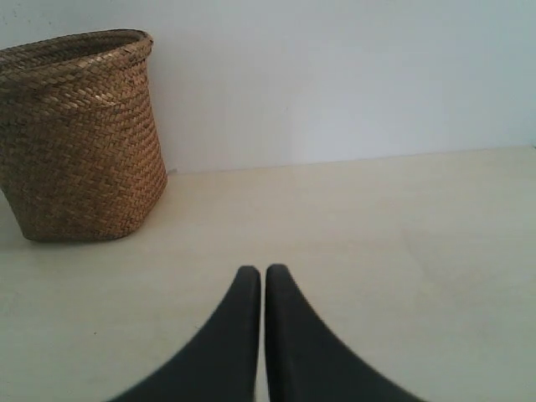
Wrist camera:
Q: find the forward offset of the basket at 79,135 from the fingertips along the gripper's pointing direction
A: Estimated 332 millimeters.
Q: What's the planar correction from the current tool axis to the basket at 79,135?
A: Move the gripper 194 millimeters left and 34 millimeters down.
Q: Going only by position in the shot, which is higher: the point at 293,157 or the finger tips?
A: The point at 293,157 is higher in the shot.
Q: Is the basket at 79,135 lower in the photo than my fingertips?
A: No.
